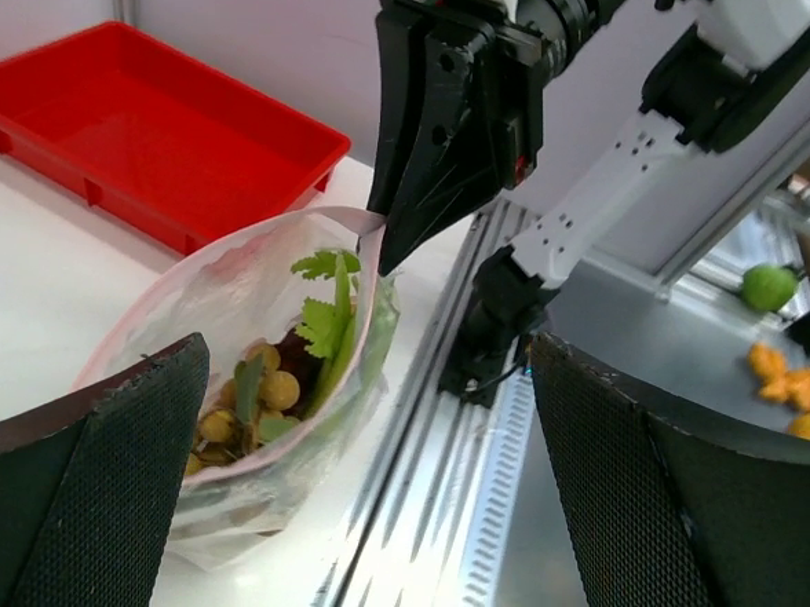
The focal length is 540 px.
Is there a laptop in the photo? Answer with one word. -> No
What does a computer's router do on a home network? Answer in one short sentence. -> A router passes data between the devices on the home network and the internet.
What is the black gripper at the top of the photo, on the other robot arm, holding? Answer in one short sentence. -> It is holding the rim of a clear plastic bag.
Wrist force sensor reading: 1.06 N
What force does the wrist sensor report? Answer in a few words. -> 1.06 N
lateral offset of the green leek stalk @ (339, 325) from the gripper fingers (millimeters)? -> 16 to the left
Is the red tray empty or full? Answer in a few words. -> It looks empty.
